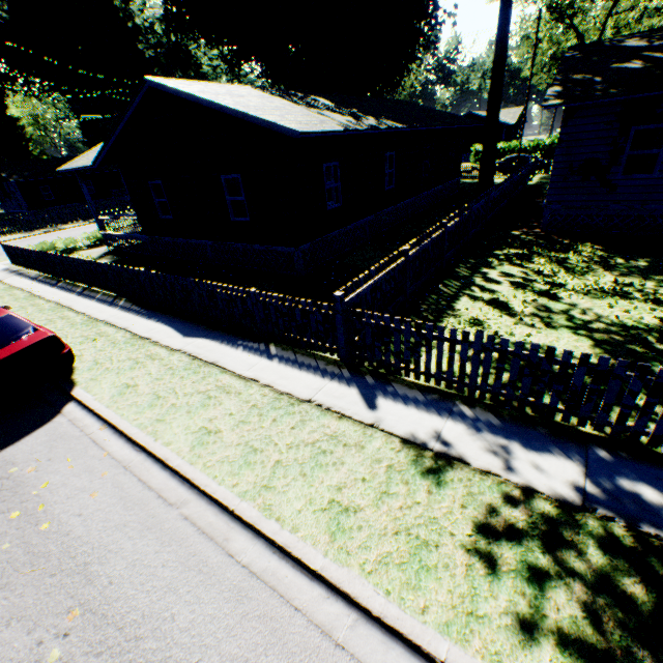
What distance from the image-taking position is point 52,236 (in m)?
27.3

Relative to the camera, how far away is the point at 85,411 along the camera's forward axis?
6512mm

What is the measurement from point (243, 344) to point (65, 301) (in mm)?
8767

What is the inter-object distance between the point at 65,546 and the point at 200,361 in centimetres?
394

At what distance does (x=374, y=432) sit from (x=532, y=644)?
2759 mm

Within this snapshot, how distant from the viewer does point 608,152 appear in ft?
38.5

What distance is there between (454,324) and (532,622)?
5841 millimetres

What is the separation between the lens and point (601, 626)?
291 cm

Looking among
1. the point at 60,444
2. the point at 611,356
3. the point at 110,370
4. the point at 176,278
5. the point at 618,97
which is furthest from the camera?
the point at 618,97

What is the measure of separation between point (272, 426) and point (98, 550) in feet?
8.55

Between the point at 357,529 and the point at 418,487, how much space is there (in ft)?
3.09

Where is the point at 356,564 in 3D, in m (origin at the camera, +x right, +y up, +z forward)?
(0.27, -2.49, 3.54)

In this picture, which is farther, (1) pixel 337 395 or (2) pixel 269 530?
(1) pixel 337 395

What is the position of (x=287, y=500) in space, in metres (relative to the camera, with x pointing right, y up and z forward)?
(-0.57, -2.18, 4.27)

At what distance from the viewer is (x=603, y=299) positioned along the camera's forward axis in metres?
8.32

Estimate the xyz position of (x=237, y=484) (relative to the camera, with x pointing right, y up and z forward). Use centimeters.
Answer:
(-129, -210, 456)

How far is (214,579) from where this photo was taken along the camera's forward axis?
3656mm

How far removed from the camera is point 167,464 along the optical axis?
5.06 meters

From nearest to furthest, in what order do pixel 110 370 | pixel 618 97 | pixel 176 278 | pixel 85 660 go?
1. pixel 85 660
2. pixel 110 370
3. pixel 176 278
4. pixel 618 97

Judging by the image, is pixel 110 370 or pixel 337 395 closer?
pixel 337 395

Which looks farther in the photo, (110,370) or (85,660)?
(110,370)

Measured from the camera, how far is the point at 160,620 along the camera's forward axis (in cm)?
338

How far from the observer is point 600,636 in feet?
9.36
